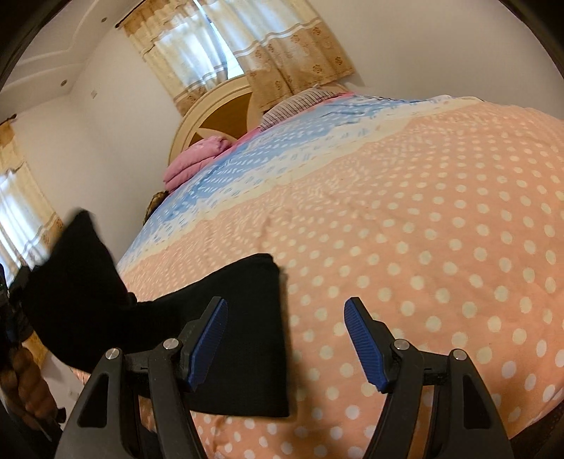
Depth of pixel (239, 78) from the viewer (cm)? Reply in plain English. Answer: Looking through the camera, pixel (239, 78) is about 142.9 centimeters away.
dist pixel (301, 141) to pixel (350, 420) (cm)? Reply in plain English. Answer: From pixel (301, 141) to pixel (350, 420) it is 70.1 centimeters.
Which of pixel (277, 363) and pixel (350, 420) is the camera farther from? Reply in plain English. Answer: Comparing how far pixel (277, 363) and pixel (350, 420) are from the camera, the farther is pixel (277, 363).
Of pixel (401, 247) and pixel (296, 148), which is a longer way from the camera? Reply in plain English. Answer: Of pixel (401, 247) and pixel (296, 148), the camera is farther from pixel (296, 148).
For this image, determine the depth of pixel (122, 207). (Unit: cm) Reply in plain English. Answer: From the lens, pixel (122, 207) is about 190.8 centimeters away.
Depth reading at pixel (301, 141) (cm)? Reply in plain English. Answer: The camera is separated from pixel (301, 141) by 64.4 centimeters.
what is distance between pixel (401, 247) and pixel (122, 207)
(Unit: cm) Reply in plain English. Answer: The actual distance between pixel (401, 247) and pixel (122, 207) is close to 262.3 centimeters.
